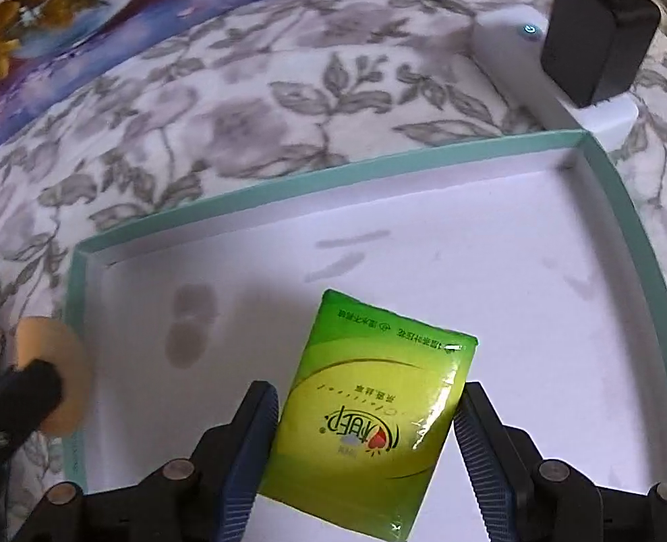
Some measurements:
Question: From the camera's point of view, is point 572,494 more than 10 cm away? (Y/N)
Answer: N

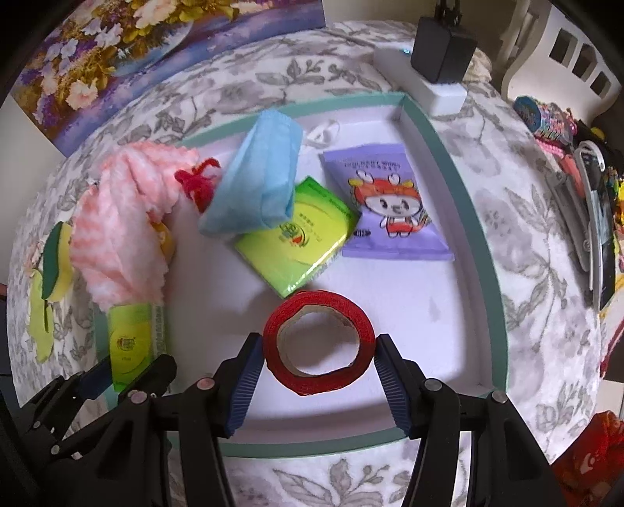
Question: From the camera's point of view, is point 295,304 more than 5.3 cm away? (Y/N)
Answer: Y

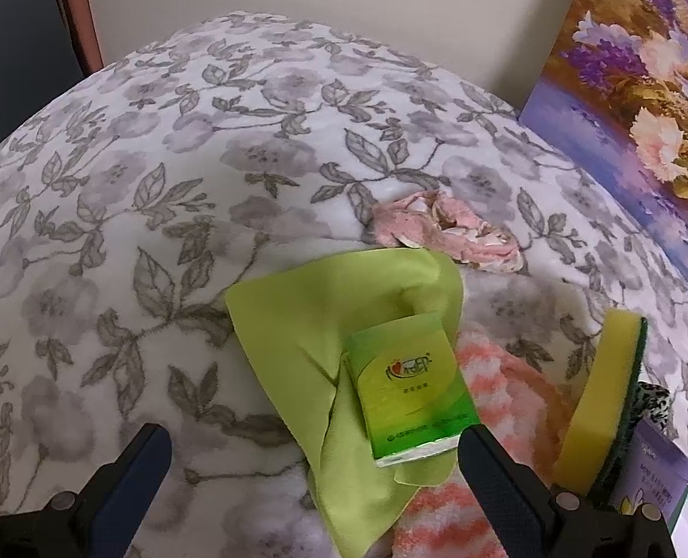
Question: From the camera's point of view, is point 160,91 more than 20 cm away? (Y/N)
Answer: Y

